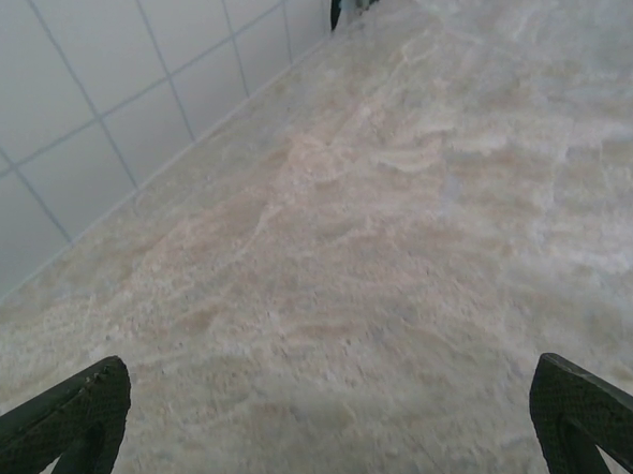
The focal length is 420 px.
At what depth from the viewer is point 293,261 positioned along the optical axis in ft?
0.703

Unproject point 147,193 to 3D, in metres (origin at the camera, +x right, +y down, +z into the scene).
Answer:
(-0.109, -0.028, 0.271)

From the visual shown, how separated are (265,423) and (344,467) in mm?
34

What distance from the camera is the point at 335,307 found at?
0.627 feet

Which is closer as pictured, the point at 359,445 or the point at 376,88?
the point at 359,445

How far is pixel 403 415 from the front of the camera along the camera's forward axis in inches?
6.05

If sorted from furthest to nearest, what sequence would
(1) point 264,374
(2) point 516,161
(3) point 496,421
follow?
(2) point 516,161 → (1) point 264,374 → (3) point 496,421

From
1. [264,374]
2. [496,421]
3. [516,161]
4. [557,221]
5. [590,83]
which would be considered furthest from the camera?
[590,83]

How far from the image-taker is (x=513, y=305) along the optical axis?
179 millimetres

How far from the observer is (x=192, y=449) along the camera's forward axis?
0.155 metres

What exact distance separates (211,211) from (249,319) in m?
0.083

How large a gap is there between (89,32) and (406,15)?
1.000 ft

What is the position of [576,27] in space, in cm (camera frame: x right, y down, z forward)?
(23.1, -18.6, 36.3)

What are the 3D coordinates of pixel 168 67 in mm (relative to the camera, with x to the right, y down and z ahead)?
(-119, -138, 340)

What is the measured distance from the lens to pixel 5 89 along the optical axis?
24.8 cm

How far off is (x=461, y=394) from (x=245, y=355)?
0.089 metres

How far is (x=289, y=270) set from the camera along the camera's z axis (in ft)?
0.689

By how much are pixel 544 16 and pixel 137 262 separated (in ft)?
1.363

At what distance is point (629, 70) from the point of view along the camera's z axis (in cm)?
30.1

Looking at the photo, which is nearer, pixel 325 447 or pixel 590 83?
pixel 325 447

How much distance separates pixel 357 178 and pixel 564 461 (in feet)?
0.628

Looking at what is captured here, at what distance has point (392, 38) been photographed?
15.63 inches

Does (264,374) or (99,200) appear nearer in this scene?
(264,374)
